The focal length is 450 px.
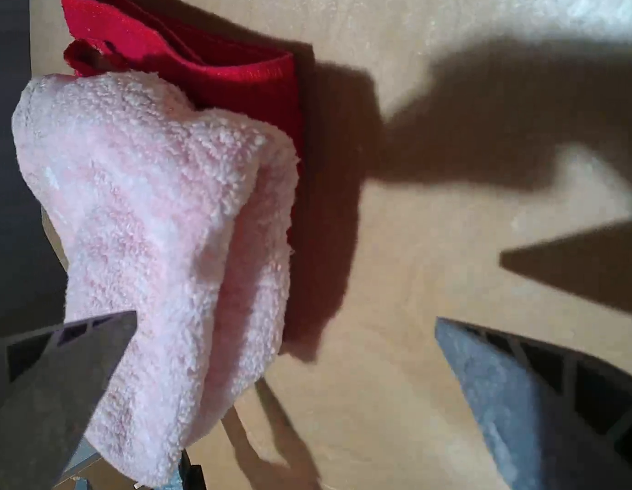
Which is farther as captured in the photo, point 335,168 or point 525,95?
point 335,168

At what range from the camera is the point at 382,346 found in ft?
0.652

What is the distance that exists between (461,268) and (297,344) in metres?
0.122

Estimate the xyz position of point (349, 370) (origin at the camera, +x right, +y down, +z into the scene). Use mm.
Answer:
(17, 62, 224)

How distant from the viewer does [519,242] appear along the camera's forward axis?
0.134 m

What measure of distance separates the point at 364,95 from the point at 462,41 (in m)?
0.039

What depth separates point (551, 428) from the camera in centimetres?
7.4

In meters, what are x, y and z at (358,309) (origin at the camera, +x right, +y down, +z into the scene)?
(0.019, 0.028, 0.199)

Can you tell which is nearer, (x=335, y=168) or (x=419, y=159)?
(x=419, y=159)

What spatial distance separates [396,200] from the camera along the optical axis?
15.9 centimetres

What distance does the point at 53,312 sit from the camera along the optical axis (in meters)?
2.000

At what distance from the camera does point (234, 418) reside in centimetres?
36.7

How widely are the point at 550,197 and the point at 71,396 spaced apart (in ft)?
0.413

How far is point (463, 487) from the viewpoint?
7.89 inches

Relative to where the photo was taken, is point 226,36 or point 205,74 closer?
point 205,74

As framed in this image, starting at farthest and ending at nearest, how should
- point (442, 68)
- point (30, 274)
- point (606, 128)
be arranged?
point (30, 274) > point (442, 68) > point (606, 128)

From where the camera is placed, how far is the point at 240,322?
0.175 metres

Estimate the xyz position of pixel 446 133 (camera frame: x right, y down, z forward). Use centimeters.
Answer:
(4.0, -3.4, 13.5)

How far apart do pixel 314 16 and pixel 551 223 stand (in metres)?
0.103

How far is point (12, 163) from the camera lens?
1181mm

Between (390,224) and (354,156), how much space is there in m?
0.029

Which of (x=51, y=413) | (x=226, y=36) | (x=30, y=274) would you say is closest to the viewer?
(x=51, y=413)
